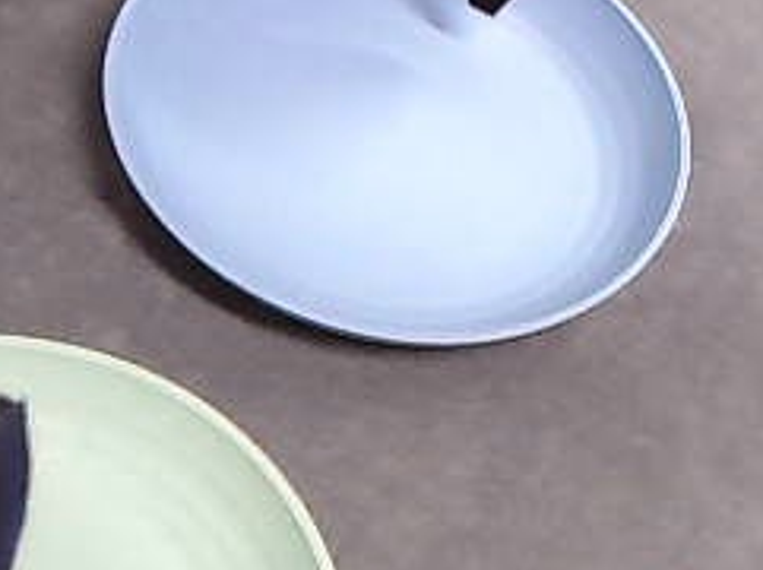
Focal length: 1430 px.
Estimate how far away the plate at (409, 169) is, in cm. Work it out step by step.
Physical size ≈ 19.9 cm
Opposite edges: (128, 2), (659, 241)
Size in the image = √((659 - 128)² + (241 - 2)²) = 582 px
Distance = focal length · physical size / size in the image = 1430 · 19.9 / 582 = 48.9 cm
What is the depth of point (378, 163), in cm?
49.4
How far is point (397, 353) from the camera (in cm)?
44.9
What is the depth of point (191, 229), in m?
0.45
